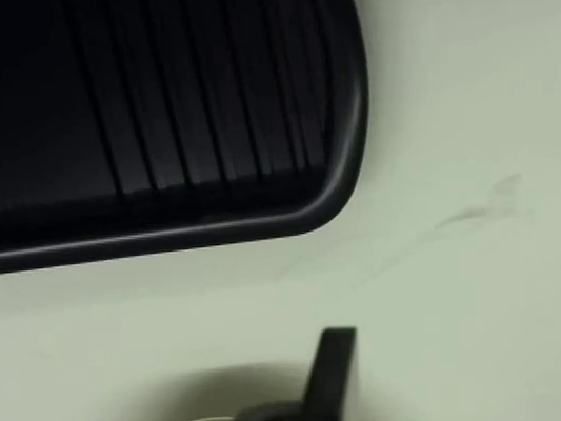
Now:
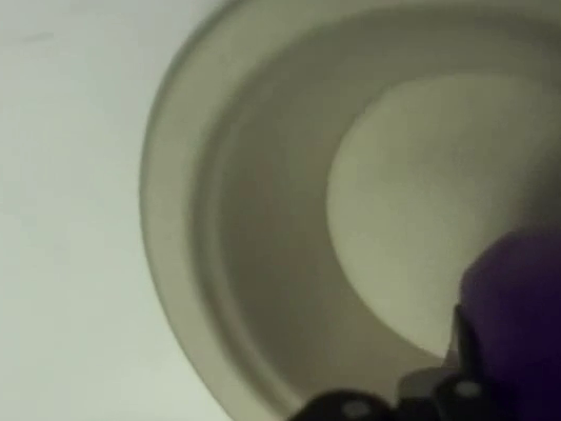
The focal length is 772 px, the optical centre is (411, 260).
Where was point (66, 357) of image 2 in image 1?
out of view
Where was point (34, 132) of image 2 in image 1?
[16, 395]
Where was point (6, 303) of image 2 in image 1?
out of view
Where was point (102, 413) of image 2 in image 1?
out of view
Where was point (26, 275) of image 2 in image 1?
out of view
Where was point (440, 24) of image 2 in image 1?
out of view
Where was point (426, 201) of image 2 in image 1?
out of view
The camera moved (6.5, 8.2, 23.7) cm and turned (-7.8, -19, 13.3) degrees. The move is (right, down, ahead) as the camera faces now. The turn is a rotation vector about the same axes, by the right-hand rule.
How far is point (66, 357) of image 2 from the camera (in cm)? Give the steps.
Same point in image 1: out of view, so can't triangulate
Depth ≈ 28.8 cm
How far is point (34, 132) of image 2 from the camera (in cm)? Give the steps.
Same point in image 1: (16, 395)
Lens distortion: small
With the camera's turn undone = (16, 395) rotated by (7.8, 19, -13.3) degrees = (328, 330)
Parallax in x = 328 − 34 = 294 px
Pixels from centre = 328 − 411 = -83 px
Depth = (focal length × move right − pixels from centre × move ahead) / parallax = (772 × 6.5 − (-83) × 23.7) / 294 = (5018 − (-1967.1)) / 294 = 6985.1 / 294 = 23.8 cm
